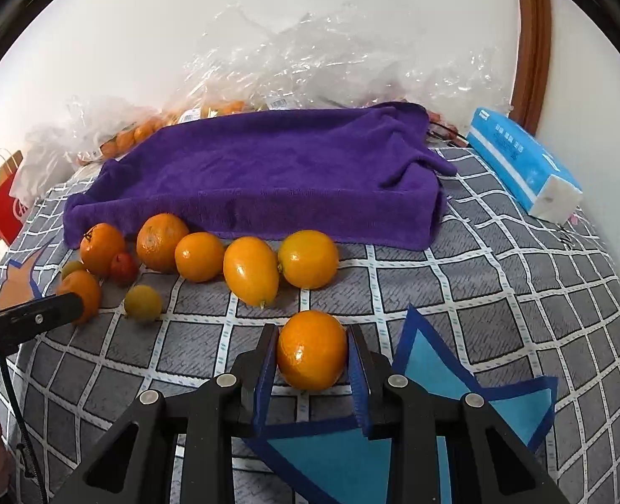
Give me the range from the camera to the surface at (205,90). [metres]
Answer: 0.355 metres
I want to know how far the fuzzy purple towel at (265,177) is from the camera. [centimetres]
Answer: 23.7 centimetres
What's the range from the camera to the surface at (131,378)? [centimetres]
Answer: 10.5 centimetres
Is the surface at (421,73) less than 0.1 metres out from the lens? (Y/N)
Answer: N
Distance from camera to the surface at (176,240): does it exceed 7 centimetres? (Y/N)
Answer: Y
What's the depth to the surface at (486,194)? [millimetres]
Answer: 204 millimetres
